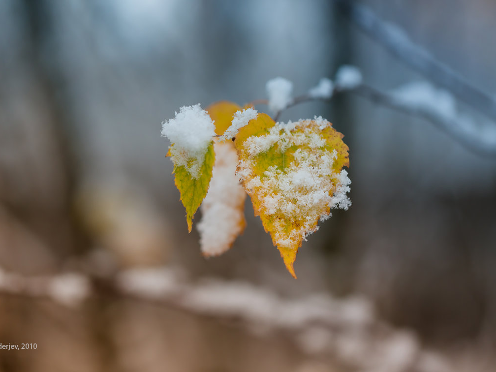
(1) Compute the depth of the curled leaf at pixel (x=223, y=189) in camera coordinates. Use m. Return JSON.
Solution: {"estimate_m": 0.085}
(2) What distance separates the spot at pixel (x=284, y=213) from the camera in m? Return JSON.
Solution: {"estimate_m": 0.060}
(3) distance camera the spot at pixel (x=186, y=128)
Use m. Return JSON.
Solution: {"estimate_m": 0.061}
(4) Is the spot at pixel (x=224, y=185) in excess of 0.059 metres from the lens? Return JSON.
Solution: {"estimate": true}
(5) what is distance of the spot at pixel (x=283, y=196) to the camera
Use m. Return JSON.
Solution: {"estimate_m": 0.060}
